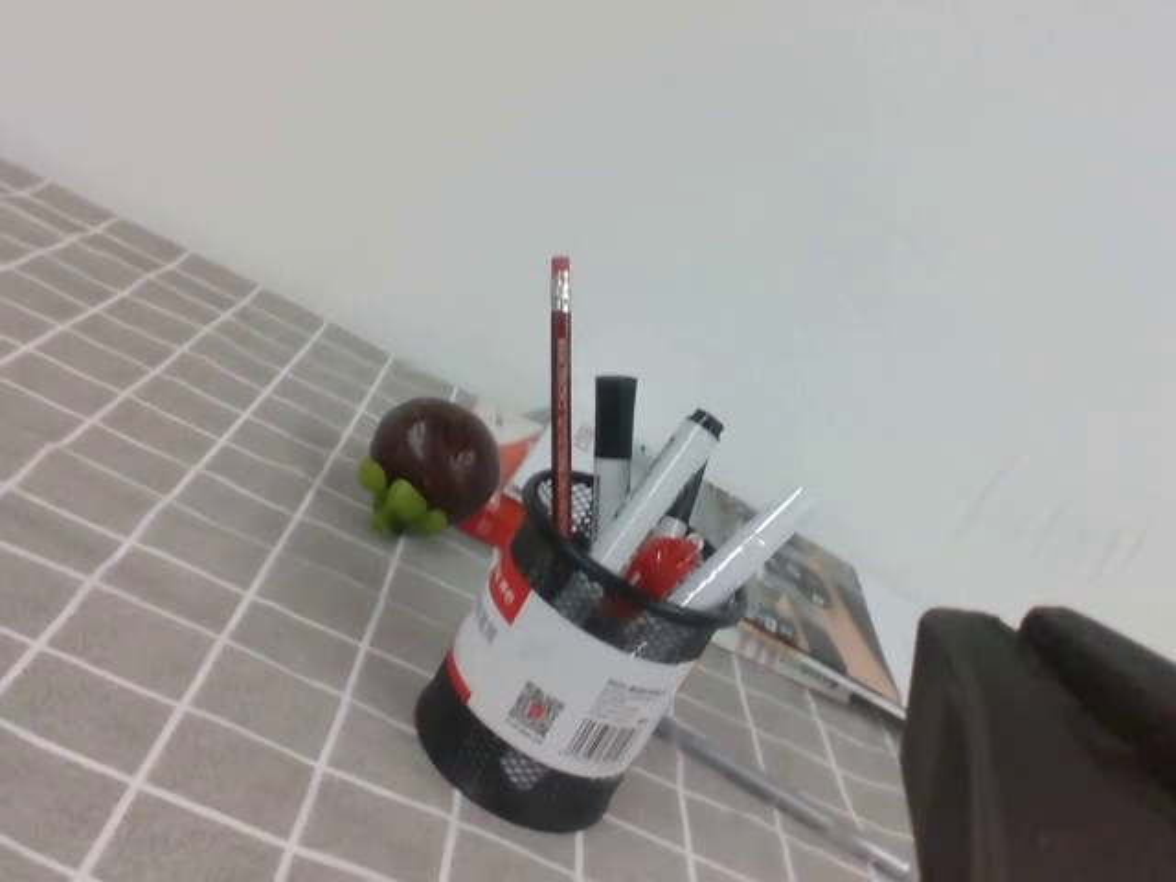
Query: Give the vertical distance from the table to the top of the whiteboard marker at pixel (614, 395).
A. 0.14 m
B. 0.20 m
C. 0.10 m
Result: A
